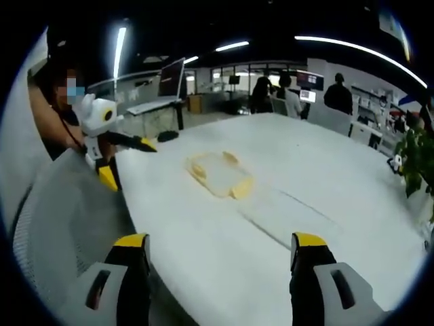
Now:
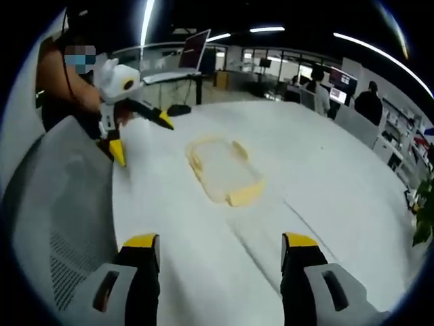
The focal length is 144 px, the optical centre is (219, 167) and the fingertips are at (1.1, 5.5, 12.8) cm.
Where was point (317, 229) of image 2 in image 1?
[311, 203]
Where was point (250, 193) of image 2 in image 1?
[247, 187]
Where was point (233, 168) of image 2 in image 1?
[228, 171]
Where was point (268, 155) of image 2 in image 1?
[254, 158]
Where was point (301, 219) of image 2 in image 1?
[294, 198]
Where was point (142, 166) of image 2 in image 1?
[148, 184]
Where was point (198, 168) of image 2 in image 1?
[200, 176]
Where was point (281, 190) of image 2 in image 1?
[271, 182]
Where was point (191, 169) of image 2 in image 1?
[193, 178]
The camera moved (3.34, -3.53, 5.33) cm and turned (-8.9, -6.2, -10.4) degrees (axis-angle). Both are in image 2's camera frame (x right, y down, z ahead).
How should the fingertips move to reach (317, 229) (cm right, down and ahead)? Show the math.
Match in image 1: (311, 203)
Lens distortion: too large to triangulate
Estimated depth: about 18.7 cm
Right of the camera: about 16.7 cm
Down from the camera: about 10.6 cm
Offset = (right, down, depth) - fingertips = (16.7, 10.6, 18.7) - (1.1, 5.5, 12.8) = (15.6, 5.1, 5.9) cm
If I closed now, would that point be between the fingertips? no
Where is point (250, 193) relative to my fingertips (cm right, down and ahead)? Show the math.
Match in image 1: (247, 187)
Lens distortion: small
Without the rotation = (247, 187) rotated by (8.9, 6.2, 10.4) degrees = (261, 171)
Shift in y = 171 - 193 = -22 px
Pixels from centre = 171 - 167 = 4 px
Depth = (focal length * move down - pixels from centre * move ahead) / shift = (144 * (-3.53) - 4 * 5.33) / (-22) = (-508.32 - 21.32) / (-22) = -529.64 / (-22) = 24.1 cm
Right of the camera: about 5.4 cm
Down from the camera: about 4.6 cm
Offset = (right, down, depth) - fingertips = (5.4, 4.6, 24.1) - (1.1, 5.5, 12.8) = (4.3, -0.9, 11.3) cm
If I closed now, would that point be between the fingertips? no
